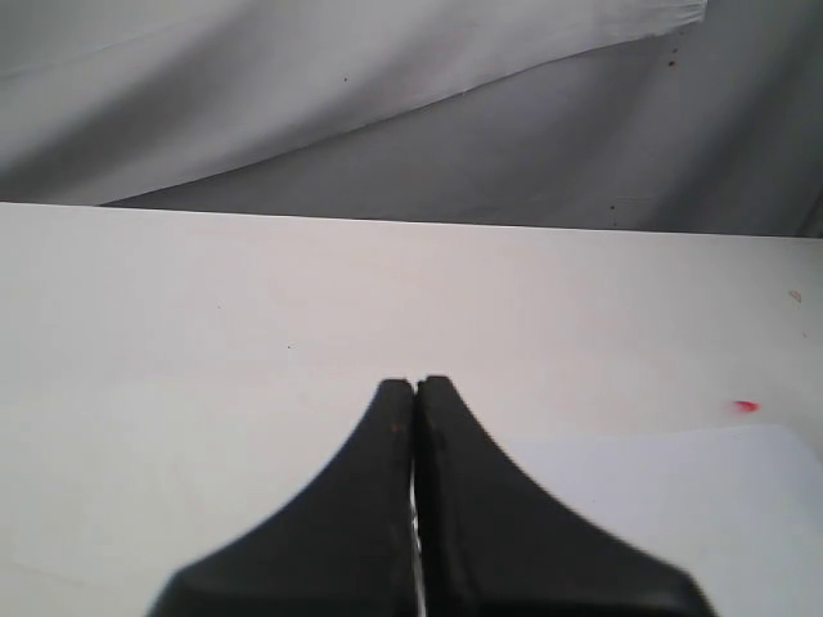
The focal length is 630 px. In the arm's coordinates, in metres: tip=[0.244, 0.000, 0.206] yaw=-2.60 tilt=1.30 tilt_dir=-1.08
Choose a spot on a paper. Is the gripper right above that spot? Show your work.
Paper: at (669, 477)
Spot straight below the gripper: below the image
Offset right in the image ≈ 0.231 m
Offset up in the image ≈ 0.200 m
Image right, in the arm's axes = (cos(yaw), sin(yaw)) = (cos(-2.60), sin(-2.60)) = (-0.857, -0.516)
Image up, in the arm's axes = (-sin(yaw), cos(yaw)) = (0.516, -0.857)
Move = offset right · image right + offset up · image up = 0.231 · (-0.857, -0.516) + 0.200 · (0.516, -0.857) = (-0.095, -0.291) m
Target = tip + move = (0.244, 0.000) + (-0.095, -0.291) = (0.149, -0.291) m
Distance to move = √((-0.095)² + (-0.291)²) = 0.306 m
Lined up (within 0.02 m)? 0.306 ≥ 0.02, so no
